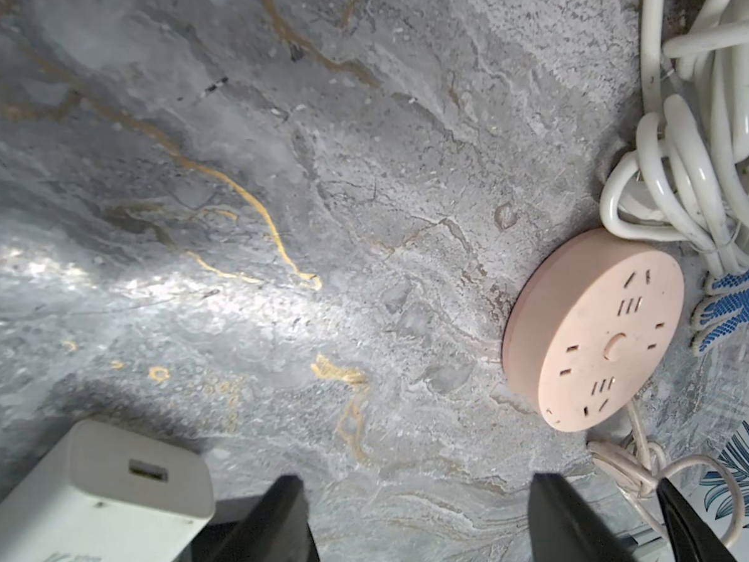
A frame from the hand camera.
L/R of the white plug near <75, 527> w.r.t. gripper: left
